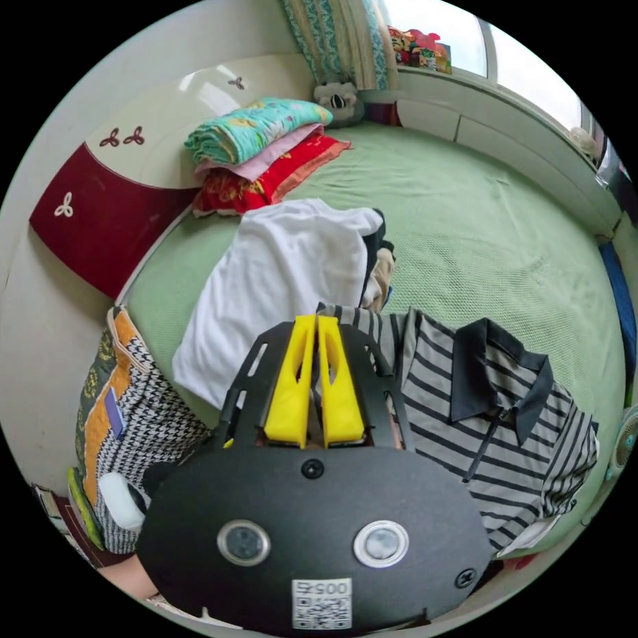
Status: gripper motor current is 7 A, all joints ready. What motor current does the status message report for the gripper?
The gripper motor current is 7 A.
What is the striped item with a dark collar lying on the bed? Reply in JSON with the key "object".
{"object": "polo shirt"}
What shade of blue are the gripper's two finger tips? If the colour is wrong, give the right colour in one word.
Yellow
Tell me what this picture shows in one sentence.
A black gripper with its jaws together is held over a bed with a green cover, where clothes are laid out and folded bedding is stacked near the headboard.
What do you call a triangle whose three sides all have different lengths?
A scalene triangle
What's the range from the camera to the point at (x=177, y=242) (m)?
0.570
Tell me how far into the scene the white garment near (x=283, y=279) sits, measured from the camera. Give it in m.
0.265
